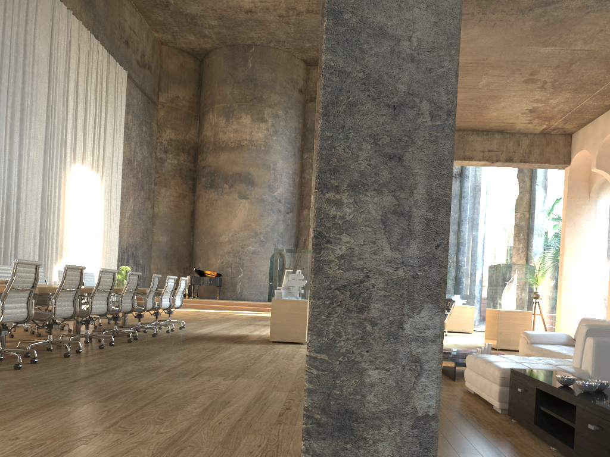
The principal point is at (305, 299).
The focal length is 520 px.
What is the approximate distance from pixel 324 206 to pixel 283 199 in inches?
879

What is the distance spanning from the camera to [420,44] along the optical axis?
1702mm

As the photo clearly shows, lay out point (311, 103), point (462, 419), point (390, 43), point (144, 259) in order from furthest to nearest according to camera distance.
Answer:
point (311, 103), point (144, 259), point (462, 419), point (390, 43)

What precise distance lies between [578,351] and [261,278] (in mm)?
19519

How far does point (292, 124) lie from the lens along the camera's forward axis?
2383 centimetres

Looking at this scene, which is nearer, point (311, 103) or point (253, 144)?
point (253, 144)

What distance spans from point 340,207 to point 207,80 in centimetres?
2458

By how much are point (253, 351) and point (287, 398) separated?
3048mm

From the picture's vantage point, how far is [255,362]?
241 inches

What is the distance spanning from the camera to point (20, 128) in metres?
13.2

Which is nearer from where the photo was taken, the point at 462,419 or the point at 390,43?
the point at 390,43

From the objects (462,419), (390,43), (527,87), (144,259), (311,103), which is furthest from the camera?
(311,103)

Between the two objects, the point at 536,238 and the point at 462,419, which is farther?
the point at 536,238

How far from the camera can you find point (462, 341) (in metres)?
11.0

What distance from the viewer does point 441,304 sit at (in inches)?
67.2

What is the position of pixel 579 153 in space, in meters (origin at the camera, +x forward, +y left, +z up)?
(8.90, -4.67, 2.48)

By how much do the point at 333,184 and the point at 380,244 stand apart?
0.83 feet

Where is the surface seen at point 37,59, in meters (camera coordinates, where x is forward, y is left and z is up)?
(13.73, 7.02, 6.30)

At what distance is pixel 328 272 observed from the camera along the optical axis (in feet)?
5.66

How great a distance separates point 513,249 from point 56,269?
12.7 meters

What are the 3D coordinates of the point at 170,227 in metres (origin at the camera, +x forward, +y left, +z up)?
(23.83, 6.14, 3.26)

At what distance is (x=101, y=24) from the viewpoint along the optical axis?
17549mm

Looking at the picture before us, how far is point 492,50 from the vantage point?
6.25 meters
